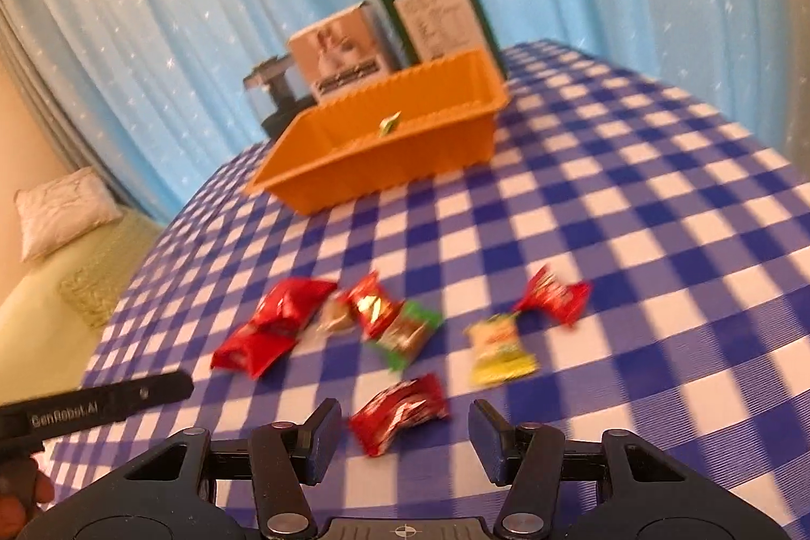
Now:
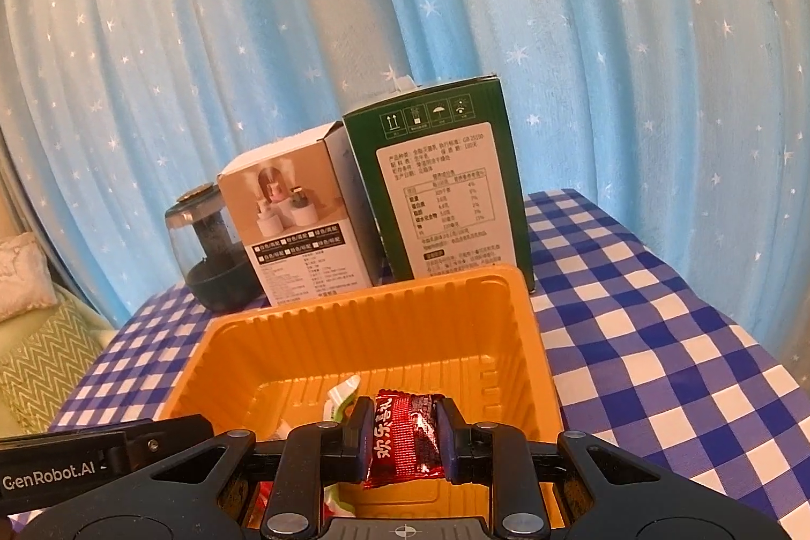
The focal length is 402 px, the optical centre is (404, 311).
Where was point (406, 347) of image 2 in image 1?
[426, 103]
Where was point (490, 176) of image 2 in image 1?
[464, 7]
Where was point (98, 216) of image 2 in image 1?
[156, 132]
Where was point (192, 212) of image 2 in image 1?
[263, 74]
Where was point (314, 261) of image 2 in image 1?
[361, 86]
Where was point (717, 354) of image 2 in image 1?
[628, 84]
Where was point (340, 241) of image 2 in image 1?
[377, 68]
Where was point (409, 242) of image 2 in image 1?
[421, 50]
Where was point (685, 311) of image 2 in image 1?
[608, 71]
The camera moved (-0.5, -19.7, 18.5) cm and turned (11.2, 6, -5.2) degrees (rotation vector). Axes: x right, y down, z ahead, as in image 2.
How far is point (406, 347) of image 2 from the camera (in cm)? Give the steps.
In image 1: (426, 103)
Lens distortion: too large to triangulate
Depth by eye ≈ 31.9 cm
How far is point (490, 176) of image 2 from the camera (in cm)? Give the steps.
In image 1: (464, 7)
Lens distortion: too large to triangulate
Depth by eye ≈ 30.9 cm
